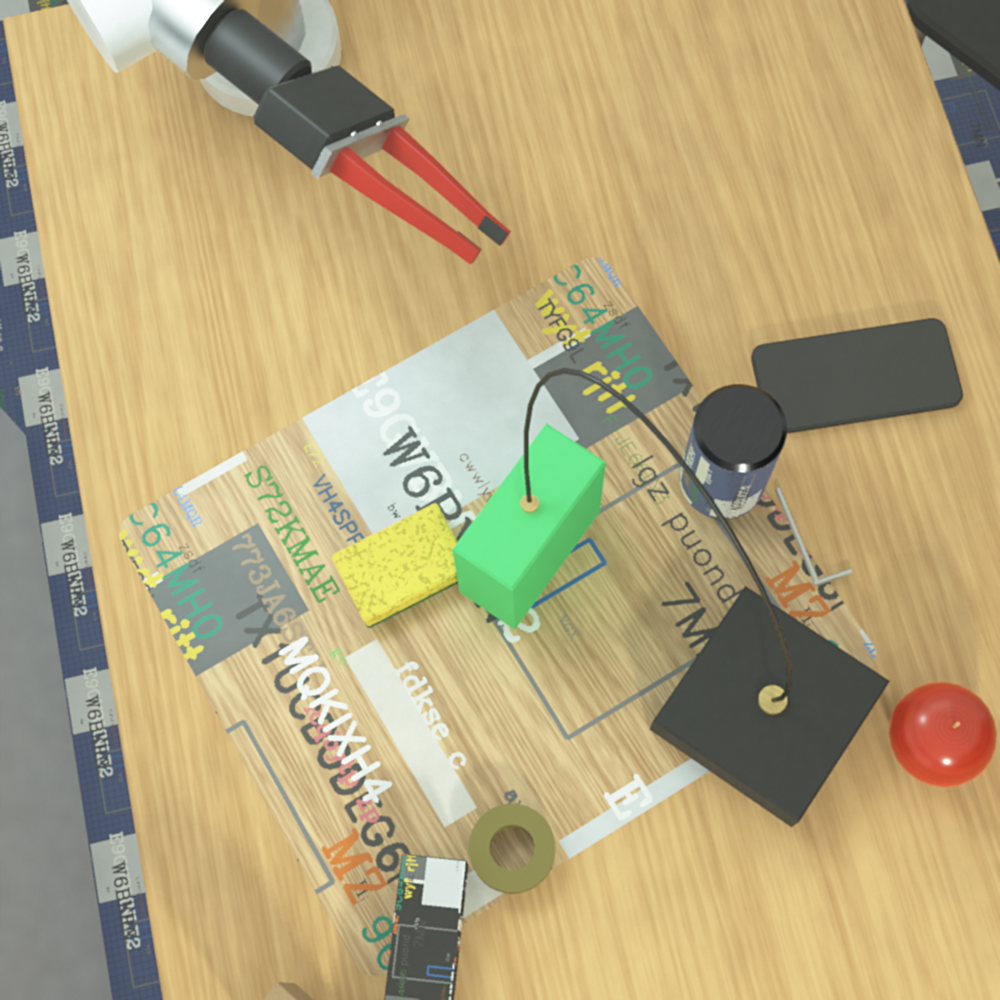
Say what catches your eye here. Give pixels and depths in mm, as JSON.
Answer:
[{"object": "hex key", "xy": [803, 548], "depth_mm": 1214}, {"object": "can", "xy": [733, 449], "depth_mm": 1114}]

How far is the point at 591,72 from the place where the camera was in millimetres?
1348

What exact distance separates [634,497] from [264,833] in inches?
14.77

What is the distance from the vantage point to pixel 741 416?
1.12 m

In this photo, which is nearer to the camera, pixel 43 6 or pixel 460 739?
pixel 460 739

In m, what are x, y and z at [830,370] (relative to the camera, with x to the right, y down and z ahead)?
(0.259, -0.102, 1.253)

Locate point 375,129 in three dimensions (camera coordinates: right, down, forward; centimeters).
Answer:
(-8.3, -24.6, 106.2)

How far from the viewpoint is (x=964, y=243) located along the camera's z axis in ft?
4.24

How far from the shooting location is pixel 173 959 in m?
1.14

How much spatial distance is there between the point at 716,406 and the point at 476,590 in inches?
8.61

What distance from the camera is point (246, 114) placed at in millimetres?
1336

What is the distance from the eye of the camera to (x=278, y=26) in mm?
1270

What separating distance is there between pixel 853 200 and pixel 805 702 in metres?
0.43

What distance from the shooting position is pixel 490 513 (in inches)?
43.47

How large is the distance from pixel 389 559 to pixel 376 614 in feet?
0.14

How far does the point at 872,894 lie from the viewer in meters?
1.14

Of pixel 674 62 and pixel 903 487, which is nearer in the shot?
pixel 903 487

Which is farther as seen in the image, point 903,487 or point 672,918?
point 903,487
